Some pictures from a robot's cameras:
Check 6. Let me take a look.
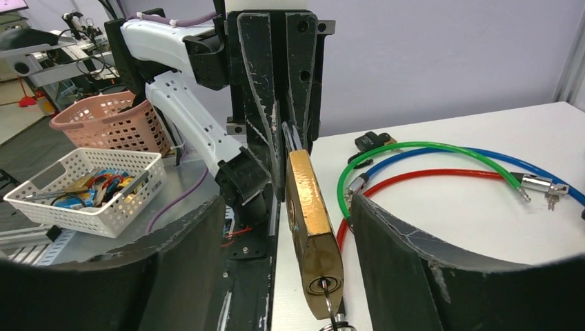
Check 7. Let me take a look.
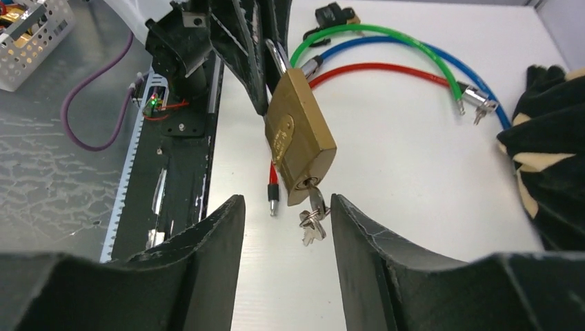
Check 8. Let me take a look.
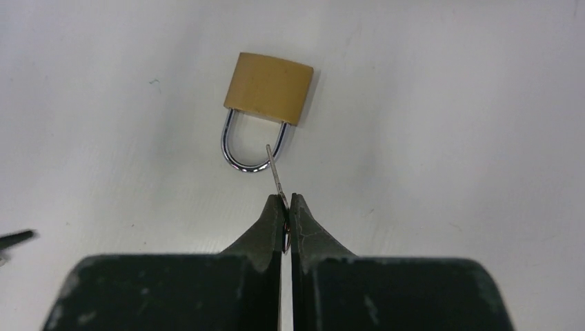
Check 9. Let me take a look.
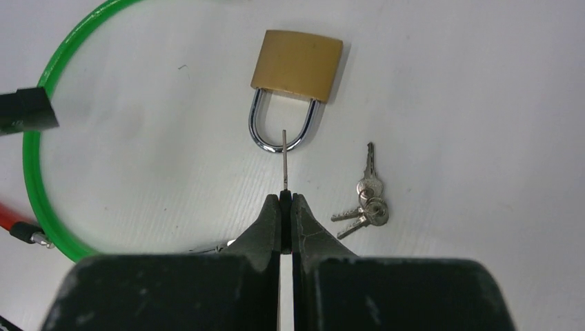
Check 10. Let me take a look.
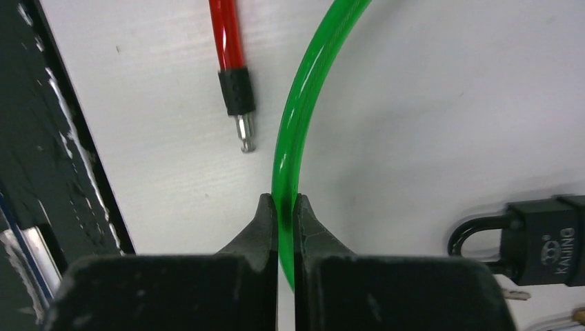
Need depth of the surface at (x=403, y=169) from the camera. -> 191mm.
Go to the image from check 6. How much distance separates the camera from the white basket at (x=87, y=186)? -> 741mm.
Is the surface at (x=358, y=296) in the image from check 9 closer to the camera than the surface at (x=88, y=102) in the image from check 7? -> Yes.
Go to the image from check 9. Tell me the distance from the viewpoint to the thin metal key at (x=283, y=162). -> 243mm.
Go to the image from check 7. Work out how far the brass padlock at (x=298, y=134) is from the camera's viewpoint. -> 147mm.
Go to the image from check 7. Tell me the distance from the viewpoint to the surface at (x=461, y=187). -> 473mm.
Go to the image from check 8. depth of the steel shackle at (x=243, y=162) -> 260mm.
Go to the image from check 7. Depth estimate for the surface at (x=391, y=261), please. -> 67mm.
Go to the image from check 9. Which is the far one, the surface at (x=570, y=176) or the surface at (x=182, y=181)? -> The surface at (x=182, y=181).
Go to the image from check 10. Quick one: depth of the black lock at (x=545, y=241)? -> 180mm.
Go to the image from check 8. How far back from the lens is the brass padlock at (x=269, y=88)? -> 248mm.
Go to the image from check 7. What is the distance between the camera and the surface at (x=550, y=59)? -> 614mm.
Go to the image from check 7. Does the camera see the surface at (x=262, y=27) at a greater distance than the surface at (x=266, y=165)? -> No.
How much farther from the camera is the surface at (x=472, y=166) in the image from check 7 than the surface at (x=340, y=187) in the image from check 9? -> 257mm.
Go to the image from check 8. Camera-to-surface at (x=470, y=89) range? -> 236mm.
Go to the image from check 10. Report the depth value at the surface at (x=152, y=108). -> 178mm.
